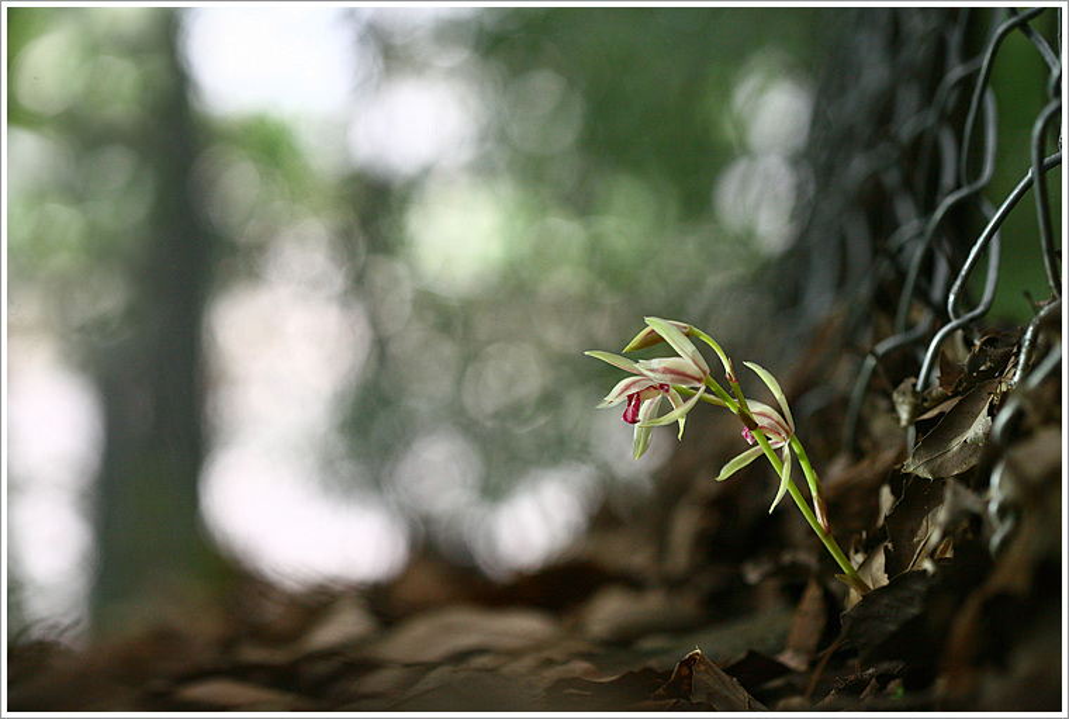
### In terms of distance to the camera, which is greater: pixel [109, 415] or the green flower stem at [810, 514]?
pixel [109, 415]

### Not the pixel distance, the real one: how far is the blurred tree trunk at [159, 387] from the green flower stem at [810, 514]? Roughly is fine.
about 5 ft

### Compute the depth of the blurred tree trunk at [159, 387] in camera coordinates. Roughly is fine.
about 5 ft

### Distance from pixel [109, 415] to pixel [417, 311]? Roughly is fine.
about 2 ft

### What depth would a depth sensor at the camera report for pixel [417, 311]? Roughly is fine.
about 5 ft

